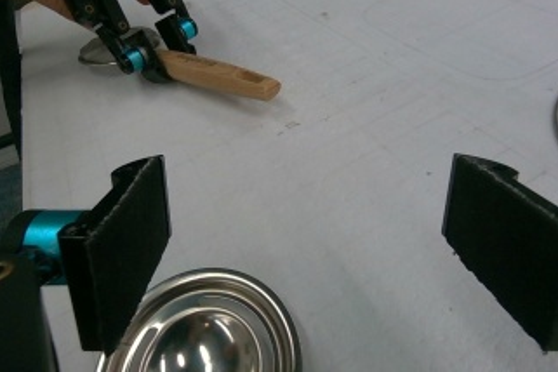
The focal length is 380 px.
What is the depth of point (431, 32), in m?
0.280
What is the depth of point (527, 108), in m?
0.208
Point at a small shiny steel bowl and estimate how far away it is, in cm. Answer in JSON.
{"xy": [212, 324], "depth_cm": 14.4}
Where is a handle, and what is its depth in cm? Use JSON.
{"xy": [199, 72], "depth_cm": 25.8}
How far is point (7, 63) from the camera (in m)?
0.376
